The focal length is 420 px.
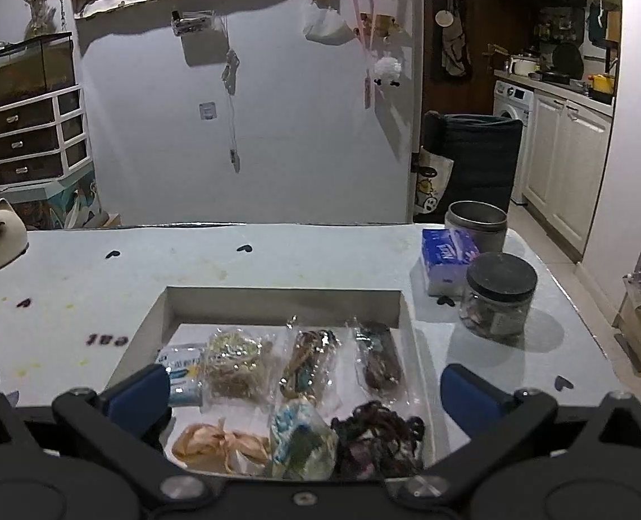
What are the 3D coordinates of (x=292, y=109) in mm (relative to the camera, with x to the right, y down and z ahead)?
(-90, -491, 1301)

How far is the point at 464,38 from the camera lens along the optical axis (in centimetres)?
296.9

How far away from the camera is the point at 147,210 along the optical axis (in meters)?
1.485

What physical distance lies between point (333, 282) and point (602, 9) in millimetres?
2157

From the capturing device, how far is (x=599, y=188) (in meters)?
1.752

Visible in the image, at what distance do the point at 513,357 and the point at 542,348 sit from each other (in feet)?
0.159

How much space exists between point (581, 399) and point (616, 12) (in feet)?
7.087

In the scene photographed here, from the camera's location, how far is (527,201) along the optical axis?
107.10 inches

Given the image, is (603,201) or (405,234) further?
(603,201)

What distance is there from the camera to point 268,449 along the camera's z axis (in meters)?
0.348

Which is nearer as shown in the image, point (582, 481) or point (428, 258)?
point (582, 481)

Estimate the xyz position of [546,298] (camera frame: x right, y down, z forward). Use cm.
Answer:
(35.6, 5.9, 58.9)

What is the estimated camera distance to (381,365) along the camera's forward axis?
0.465 meters

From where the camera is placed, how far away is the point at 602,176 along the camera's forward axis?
1.715m

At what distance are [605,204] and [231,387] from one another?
2.001 m

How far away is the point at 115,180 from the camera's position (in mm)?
1432

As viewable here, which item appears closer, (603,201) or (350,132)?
(350,132)

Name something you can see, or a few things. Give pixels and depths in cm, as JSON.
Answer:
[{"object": "dark-lidded jar", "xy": [499, 296], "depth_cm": 48.5}, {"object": "peach ribbon scrunchie", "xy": [221, 445], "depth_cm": 35.5}, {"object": "tissue pack", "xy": [449, 260], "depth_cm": 58.6}, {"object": "blue-green scrunchie", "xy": [303, 442], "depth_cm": 32.7}, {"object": "shallow white box", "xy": [283, 302], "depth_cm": 55.1}, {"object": "metal tin", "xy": [477, 220], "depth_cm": 72.0}]
